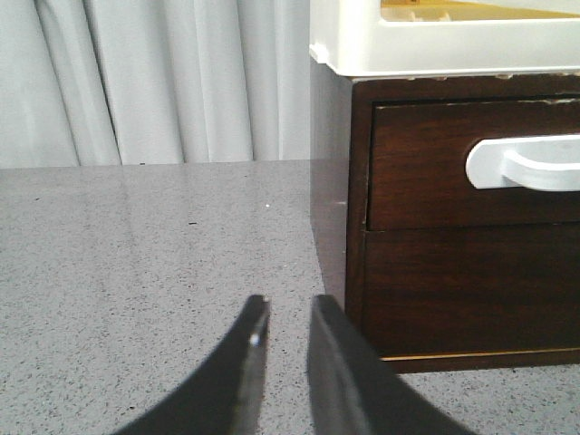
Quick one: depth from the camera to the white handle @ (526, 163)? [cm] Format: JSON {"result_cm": 24.6}
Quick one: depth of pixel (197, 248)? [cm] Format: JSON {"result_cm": 50.8}
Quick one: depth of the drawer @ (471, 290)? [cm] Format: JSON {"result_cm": 29.9}
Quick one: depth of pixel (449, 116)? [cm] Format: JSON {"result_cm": 25.4}
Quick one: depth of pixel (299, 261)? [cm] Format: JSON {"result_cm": 47.6}
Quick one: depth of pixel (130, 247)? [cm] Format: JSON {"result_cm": 51.5}
